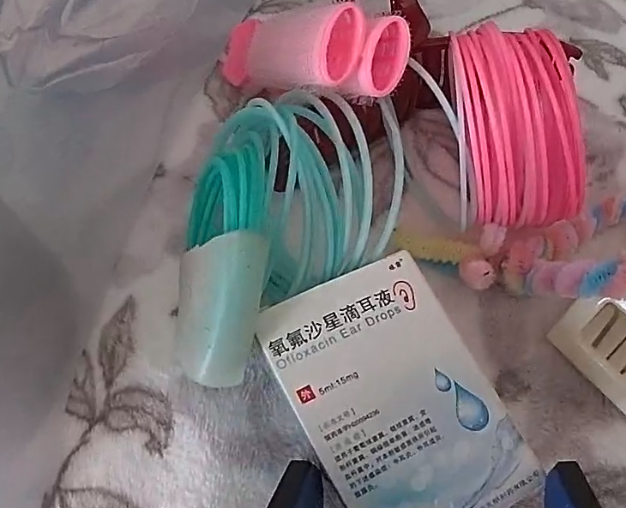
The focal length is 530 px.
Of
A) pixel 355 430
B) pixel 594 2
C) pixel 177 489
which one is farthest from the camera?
pixel 594 2

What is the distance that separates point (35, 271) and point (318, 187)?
8.2 cm

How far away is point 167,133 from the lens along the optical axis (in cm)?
19.6

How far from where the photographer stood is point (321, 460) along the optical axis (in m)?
0.110

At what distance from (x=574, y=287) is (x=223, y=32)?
0.183m

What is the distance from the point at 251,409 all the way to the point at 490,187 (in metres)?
0.089

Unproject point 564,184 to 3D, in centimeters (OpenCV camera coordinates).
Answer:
(6.2, -1.9, 12.1)

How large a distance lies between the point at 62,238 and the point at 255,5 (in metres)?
0.159

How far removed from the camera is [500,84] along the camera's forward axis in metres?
0.120

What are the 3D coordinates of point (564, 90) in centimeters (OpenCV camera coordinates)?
(6.1, -4.4, 11.8)

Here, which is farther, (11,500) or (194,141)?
(194,141)

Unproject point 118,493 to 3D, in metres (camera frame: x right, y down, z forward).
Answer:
(-0.061, 0.066, 0.137)

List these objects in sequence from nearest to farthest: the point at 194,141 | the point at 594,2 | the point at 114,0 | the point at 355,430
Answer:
the point at 355,430 < the point at 114,0 < the point at 194,141 < the point at 594,2

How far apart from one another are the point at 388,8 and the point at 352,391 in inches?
6.06

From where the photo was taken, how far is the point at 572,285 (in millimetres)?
117

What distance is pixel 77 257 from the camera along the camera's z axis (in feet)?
0.502

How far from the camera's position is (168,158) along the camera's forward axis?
196 millimetres

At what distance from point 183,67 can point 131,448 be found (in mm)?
139

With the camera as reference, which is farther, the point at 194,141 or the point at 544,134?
the point at 194,141

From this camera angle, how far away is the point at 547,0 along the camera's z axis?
228 millimetres

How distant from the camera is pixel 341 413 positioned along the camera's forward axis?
0.114 m

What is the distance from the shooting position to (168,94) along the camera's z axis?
190mm

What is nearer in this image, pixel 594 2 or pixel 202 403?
pixel 202 403
